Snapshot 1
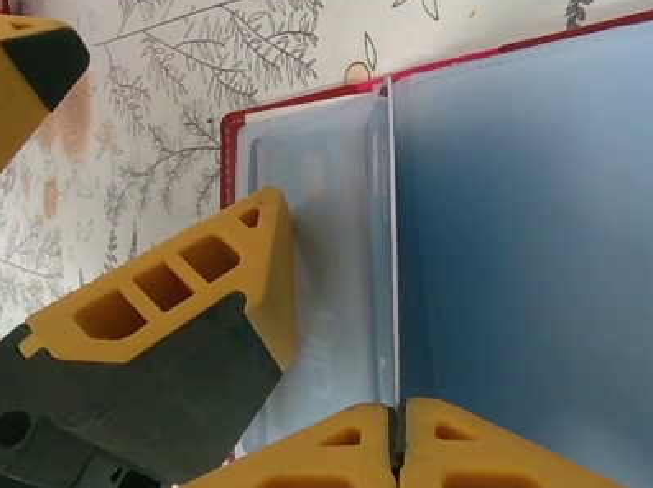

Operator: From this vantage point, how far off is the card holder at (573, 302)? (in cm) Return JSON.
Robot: {"result_cm": 10.4}
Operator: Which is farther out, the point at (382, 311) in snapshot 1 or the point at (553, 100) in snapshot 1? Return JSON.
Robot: {"result": "point at (382, 311) in snapshot 1"}
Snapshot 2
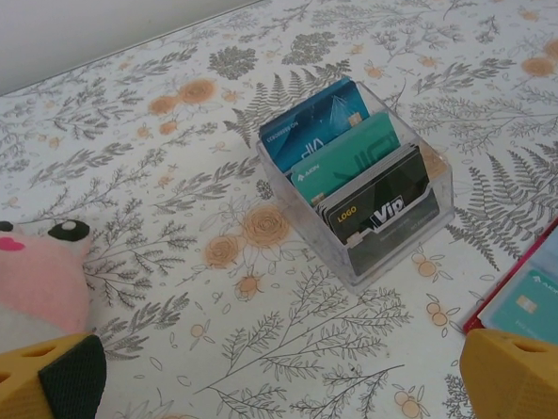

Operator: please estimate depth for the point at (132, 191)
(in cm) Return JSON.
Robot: {"result_cm": 34.4}
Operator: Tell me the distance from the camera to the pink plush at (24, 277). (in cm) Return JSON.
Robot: {"result_cm": 22.3}
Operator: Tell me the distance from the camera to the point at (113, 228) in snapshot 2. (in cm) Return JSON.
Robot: {"result_cm": 32.5}
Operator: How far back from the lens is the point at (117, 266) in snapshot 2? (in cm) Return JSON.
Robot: {"result_cm": 30.3}
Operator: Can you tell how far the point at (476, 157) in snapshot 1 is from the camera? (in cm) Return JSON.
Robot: {"result_cm": 11.7}
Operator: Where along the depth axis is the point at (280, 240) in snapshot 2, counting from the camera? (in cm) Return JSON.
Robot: {"result_cm": 30.0}
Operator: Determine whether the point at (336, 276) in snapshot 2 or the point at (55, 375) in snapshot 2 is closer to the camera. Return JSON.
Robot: {"result": "point at (55, 375) in snapshot 2"}
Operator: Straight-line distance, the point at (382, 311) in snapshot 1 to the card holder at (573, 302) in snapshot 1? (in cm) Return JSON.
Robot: {"result_cm": 4.6}
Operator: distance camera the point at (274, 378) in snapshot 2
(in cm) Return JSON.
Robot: {"result_cm": 24.4}
